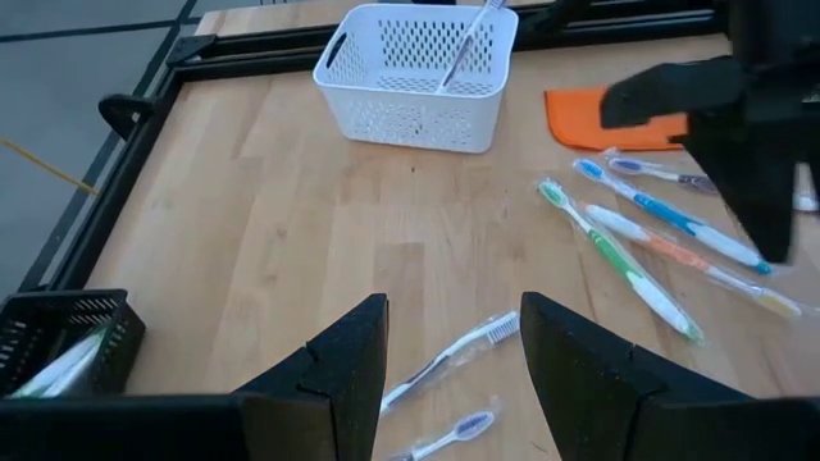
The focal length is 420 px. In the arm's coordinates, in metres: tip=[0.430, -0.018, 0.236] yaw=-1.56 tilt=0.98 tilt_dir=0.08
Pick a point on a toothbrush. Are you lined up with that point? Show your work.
Toothbrush: pixel (645, 286)
Spot straight below the gripper: (461, 450)
Error right in the picture ≈ 0.158 m
Error up in the picture ≈ 0.117 m
Picture right, in the arm's axes = (cos(yaw), sin(yaw)) = (cos(-1.56), sin(-1.56)) = (0.011, -1.000)
Picture up, in the arm's axes = (-sin(yaw), cos(yaw)) = (1.000, 0.011)
Move = error right * picture right + error up * picture up = 0.158 * (0.011, -1.000) + 0.117 * (1.000, 0.011) = (0.119, -0.157) m
Goal = tip + move = (0.430, -0.018) + (0.119, -0.157) = (0.549, -0.175) m
Distance to move = sqrt(0.119^2 + (-0.157)^2) = 0.197 m
Lined up (within 0.02 m)? 0.197 >= 0.02, so no
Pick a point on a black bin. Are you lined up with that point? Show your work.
Black bin: pixel (46, 318)
Spot straight below the gripper: (461, 450)
Error right in the picture ≈ -0.364 m
Error up in the picture ≈ 0.105 m
Picture right, in the arm's axes = (cos(yaw), sin(yaw)) = (cos(-1.56), sin(-1.56)) = (0.011, -1.000)
Picture up, in the arm's axes = (-sin(yaw), cos(yaw)) = (1.000, 0.011)
Move = error right * picture right + error up * picture up = -0.364 * (0.011, -1.000) + 0.105 * (1.000, 0.011) = (0.101, 0.365) m
Goal = tip + move = (0.430, -0.018) + (0.101, 0.365) = (0.531, 0.347) m
Distance to move = sqrt(0.101^2 + 0.365^2) = 0.379 m
Lined up (within 0.02 m)? 0.379 >= 0.02, so no
